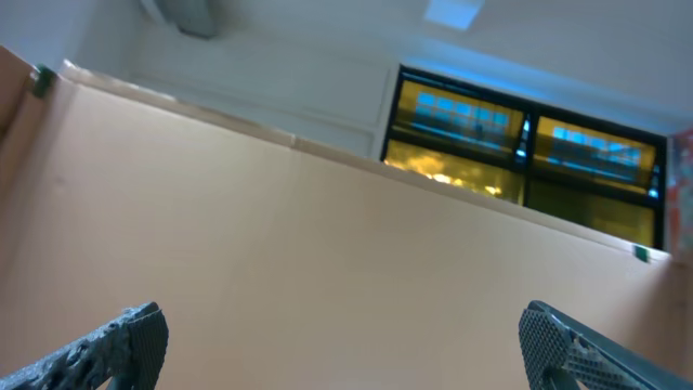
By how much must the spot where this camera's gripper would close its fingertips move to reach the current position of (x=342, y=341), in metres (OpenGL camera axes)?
(-0.009, -0.286, -0.672)

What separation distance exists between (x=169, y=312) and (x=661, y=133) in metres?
3.213

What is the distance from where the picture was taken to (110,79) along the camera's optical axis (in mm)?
768

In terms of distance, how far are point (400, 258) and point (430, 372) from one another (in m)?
0.262

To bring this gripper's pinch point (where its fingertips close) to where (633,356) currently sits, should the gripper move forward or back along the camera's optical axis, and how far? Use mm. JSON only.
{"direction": "back", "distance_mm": 30}

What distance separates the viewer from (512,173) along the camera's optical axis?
2.555 meters

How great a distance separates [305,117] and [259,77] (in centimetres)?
45.4

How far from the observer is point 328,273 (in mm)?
784

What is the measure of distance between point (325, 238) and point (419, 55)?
81.91 inches

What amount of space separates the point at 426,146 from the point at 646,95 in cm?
143.5

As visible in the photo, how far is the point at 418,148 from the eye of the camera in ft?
8.399

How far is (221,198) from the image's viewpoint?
771mm

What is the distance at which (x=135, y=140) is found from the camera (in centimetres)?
76.0

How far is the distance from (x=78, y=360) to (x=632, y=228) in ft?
10.535

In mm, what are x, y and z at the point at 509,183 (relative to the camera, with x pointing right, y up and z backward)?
(1181, 87, -2546)

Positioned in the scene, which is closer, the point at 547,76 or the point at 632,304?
the point at 632,304

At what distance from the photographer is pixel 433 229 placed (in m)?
0.838

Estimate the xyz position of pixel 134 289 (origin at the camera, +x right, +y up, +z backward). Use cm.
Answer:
(-43.7, -19.4, -71.7)

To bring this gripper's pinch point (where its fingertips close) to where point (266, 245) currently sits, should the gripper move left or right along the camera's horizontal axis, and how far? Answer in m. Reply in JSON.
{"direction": "left", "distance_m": 0.175}

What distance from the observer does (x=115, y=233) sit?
0.726 m

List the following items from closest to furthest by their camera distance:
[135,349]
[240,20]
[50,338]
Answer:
[135,349], [50,338], [240,20]

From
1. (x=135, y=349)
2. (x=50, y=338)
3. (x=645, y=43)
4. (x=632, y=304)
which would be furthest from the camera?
(x=645, y=43)

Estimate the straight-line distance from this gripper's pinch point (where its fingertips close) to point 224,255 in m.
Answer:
0.716

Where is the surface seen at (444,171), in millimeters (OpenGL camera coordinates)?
(706, 173, -2547)

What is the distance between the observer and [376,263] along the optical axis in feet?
2.638

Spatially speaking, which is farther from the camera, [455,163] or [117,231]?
[455,163]
